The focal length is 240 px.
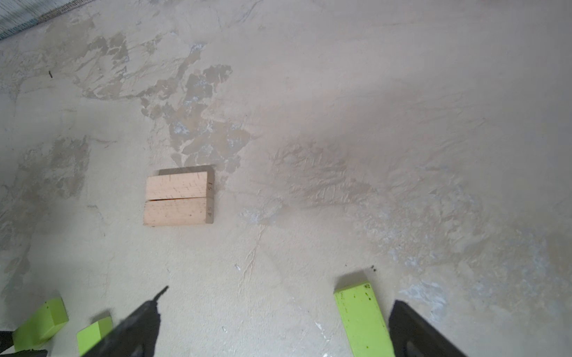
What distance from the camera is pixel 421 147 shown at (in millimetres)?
212

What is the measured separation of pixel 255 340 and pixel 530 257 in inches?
8.75

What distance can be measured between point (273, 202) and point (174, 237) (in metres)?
0.114

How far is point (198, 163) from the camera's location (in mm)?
258

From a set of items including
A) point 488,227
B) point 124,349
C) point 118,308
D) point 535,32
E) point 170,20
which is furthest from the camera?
point 170,20

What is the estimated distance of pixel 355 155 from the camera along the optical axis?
22.3 centimetres

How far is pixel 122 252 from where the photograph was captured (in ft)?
0.844

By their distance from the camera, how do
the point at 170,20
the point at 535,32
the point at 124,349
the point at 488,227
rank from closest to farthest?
the point at 124,349 → the point at 488,227 → the point at 535,32 → the point at 170,20

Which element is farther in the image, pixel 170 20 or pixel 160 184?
pixel 170 20

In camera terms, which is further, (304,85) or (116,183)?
(116,183)

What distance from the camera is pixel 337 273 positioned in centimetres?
20.5

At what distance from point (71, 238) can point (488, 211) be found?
0.433 meters

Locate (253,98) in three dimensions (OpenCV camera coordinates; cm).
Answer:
(-3.6, -8.2, 26.0)

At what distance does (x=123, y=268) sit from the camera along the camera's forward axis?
0.253m

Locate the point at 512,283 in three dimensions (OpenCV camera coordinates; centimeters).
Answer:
(16.4, 7.2, 17.8)

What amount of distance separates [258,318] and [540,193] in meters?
0.242

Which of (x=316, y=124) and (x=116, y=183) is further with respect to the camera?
(x=116, y=183)

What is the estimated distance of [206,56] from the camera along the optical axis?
288 millimetres

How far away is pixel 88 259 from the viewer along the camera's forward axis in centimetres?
26.6

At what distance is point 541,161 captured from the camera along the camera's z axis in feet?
0.626

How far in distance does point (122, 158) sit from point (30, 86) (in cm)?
24.8

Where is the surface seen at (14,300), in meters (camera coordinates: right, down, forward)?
(-0.345, 0.146, 0.279)

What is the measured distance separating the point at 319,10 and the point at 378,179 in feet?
0.609
